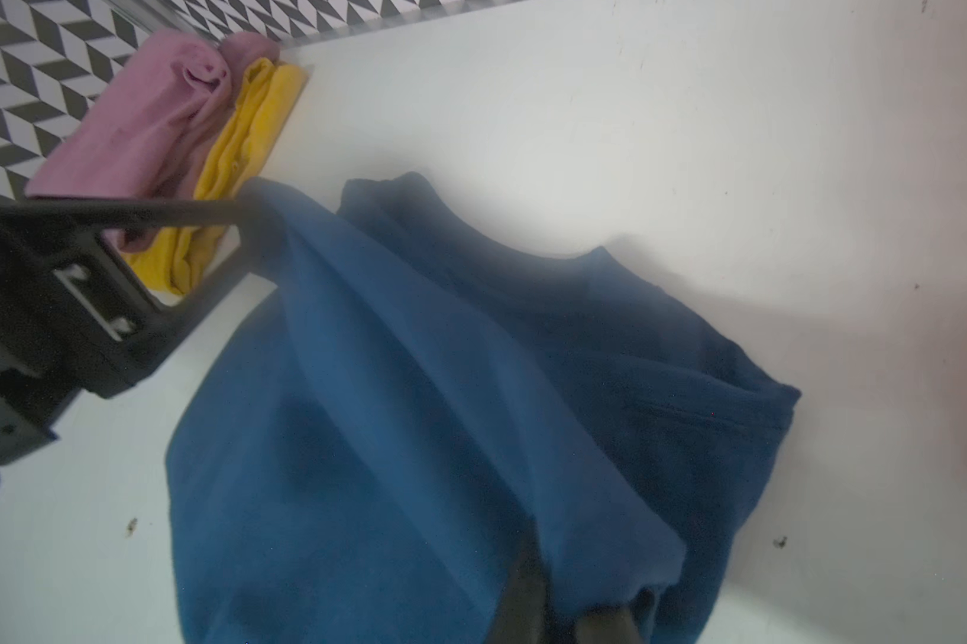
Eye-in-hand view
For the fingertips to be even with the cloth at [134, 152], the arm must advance 26cm.
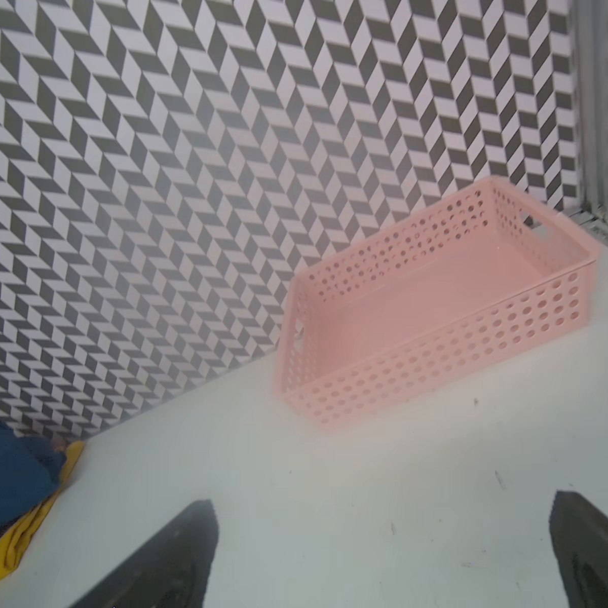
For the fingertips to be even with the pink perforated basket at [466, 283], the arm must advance 36cm.
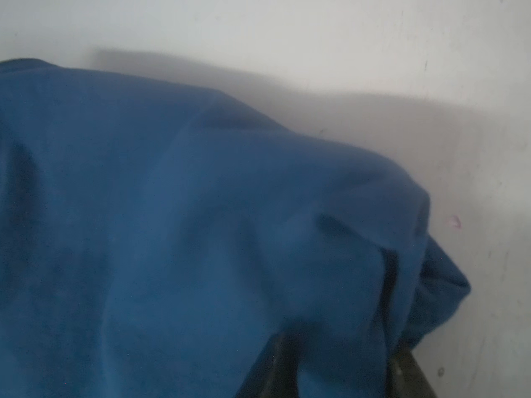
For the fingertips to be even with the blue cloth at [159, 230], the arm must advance 2cm.
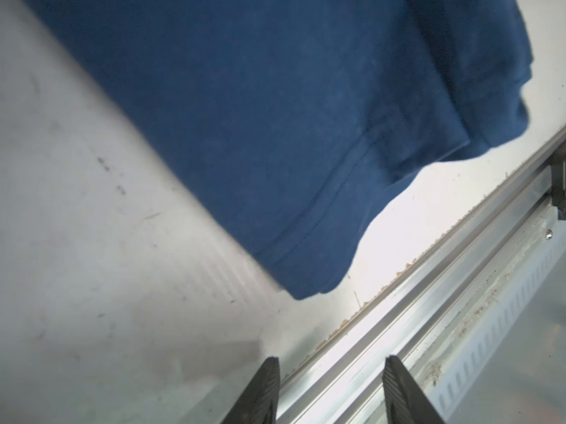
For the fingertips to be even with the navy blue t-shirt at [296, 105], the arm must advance 2cm.
